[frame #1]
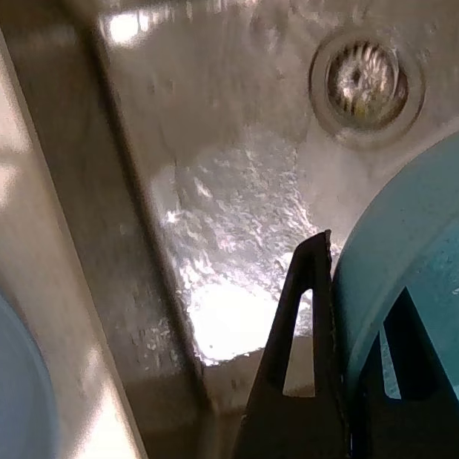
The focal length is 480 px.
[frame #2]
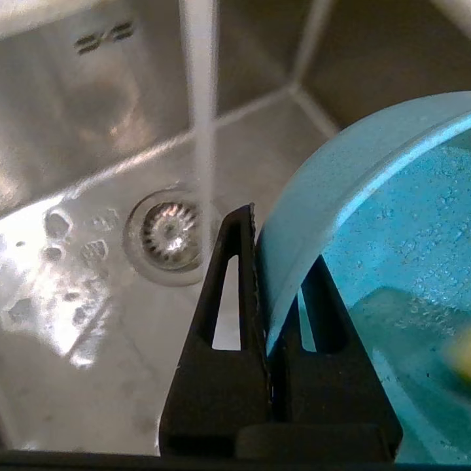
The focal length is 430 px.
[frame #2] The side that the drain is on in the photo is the left.
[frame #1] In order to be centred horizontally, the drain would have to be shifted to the left.
